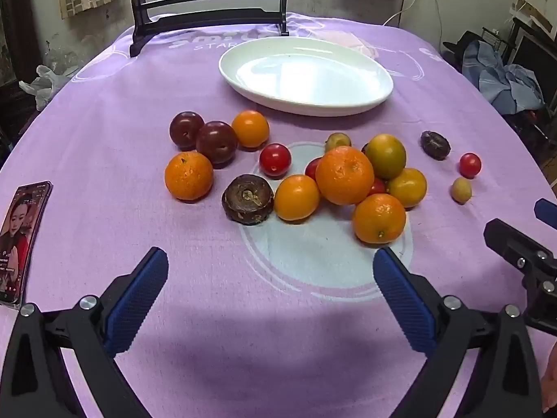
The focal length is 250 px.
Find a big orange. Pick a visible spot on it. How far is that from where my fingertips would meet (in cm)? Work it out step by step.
Where the fingertips would meet: at (269, 245), depth ≈ 13.1 cm
Big orange: at (344, 175), depth ≈ 17.3 cm
Ahead = object depth - fingertip depth = 17.3 - 13.1 = 4.2 cm
Right of the fingertips ≈ 5.3 cm
Down from the fingertips ≈ -3.8 cm
Distance = √(ahead² + right² + down²) = √(4.2² + 5.3² + (-3.8)²) = 7.8 cm
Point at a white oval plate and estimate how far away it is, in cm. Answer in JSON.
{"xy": [372, 103], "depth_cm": 26.3}
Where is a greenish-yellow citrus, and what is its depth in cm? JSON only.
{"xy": [386, 155], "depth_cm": 19.3}
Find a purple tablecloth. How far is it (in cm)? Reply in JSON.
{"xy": [119, 140], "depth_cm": 26.4}
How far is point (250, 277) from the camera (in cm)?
17.2
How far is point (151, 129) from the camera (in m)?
0.278
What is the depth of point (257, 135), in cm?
24.5
